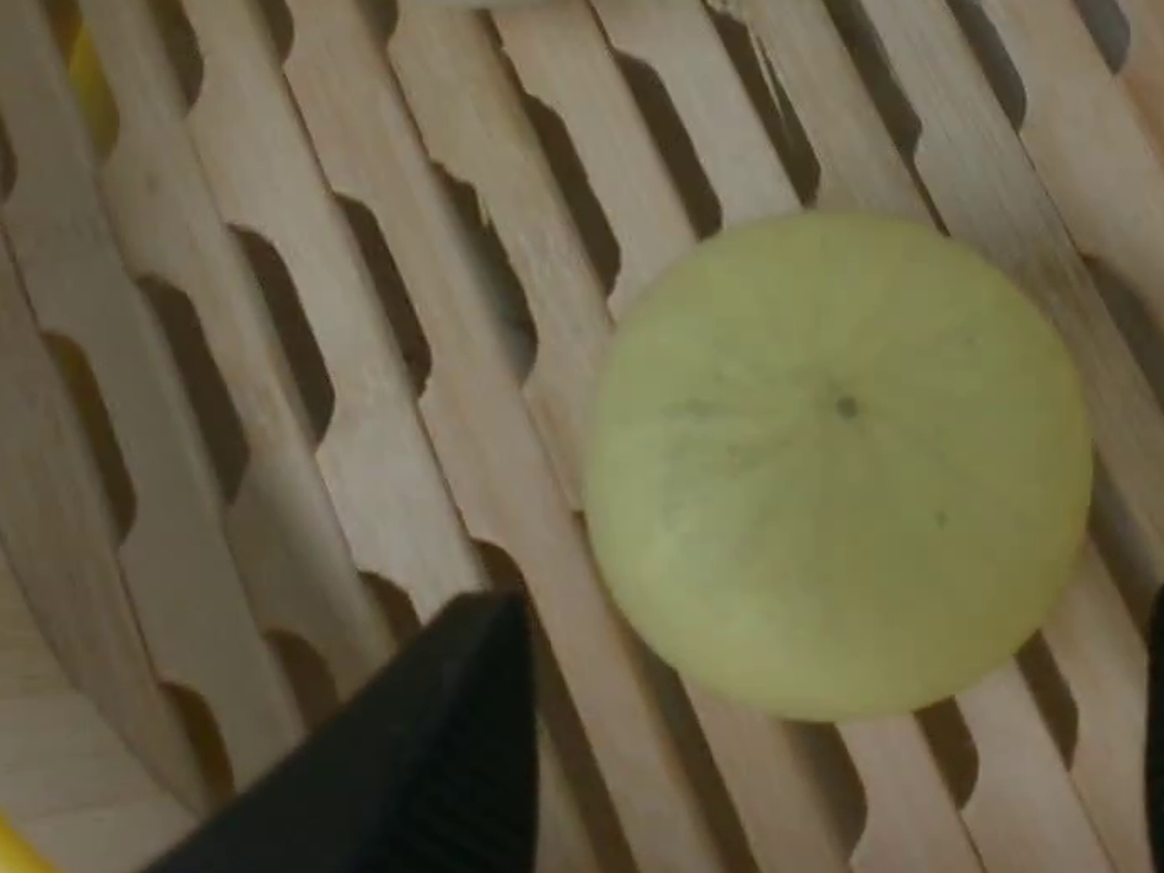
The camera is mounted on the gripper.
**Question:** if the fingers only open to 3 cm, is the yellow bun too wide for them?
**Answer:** Yes.

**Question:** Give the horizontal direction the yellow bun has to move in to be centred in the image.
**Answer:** Left.

